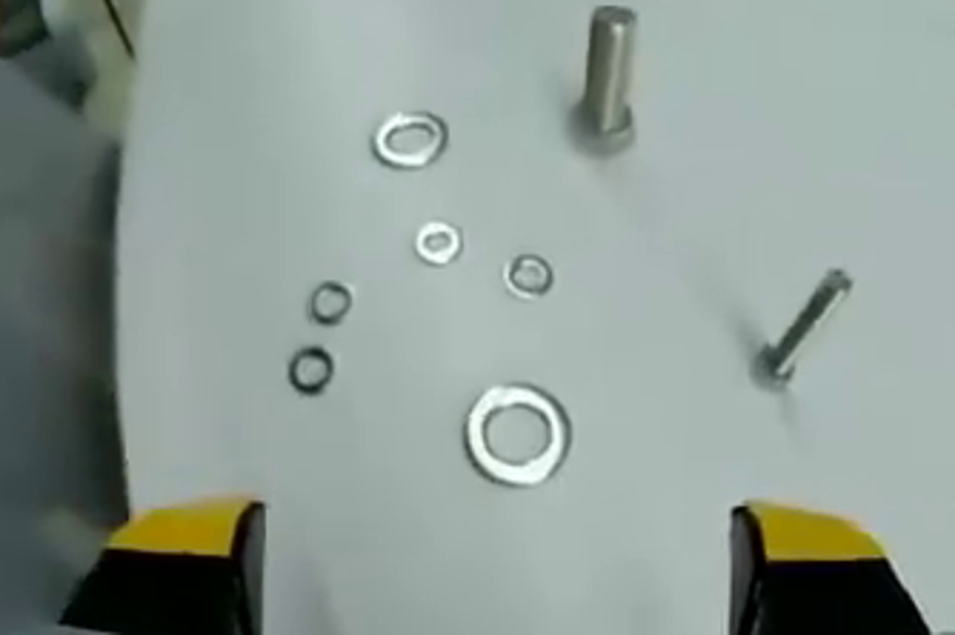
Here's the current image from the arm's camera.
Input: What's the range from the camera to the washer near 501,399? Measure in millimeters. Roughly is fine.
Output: roughly 203 millimetres
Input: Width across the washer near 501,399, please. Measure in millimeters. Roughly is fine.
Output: roughly 34 millimetres
